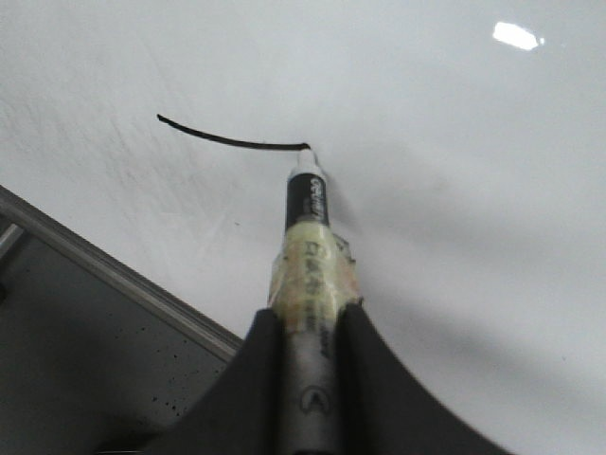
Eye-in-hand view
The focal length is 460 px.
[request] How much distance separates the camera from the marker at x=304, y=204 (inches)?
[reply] About 5.9 inches
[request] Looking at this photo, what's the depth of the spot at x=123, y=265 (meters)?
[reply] About 0.276 meters
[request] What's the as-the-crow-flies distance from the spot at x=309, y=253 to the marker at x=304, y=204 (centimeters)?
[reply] About 2.4 centimeters
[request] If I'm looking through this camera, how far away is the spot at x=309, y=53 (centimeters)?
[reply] About 17.1 centimeters
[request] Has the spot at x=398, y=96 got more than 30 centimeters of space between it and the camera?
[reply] No
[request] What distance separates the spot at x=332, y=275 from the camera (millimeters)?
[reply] About 125 millimeters
